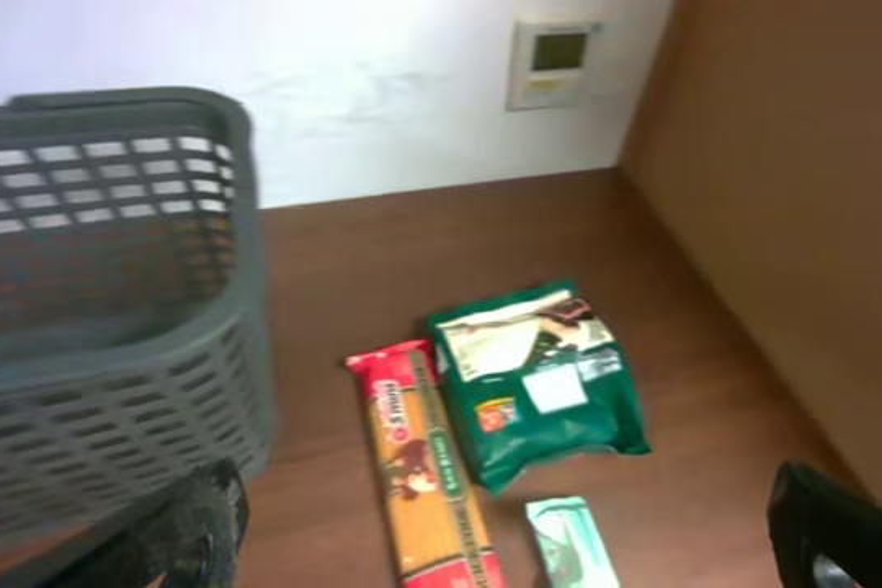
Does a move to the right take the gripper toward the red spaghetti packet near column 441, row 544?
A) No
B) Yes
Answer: A)
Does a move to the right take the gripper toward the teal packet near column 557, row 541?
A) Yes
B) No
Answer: A)
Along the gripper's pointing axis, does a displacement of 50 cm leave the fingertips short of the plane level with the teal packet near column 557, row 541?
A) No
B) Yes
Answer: A)
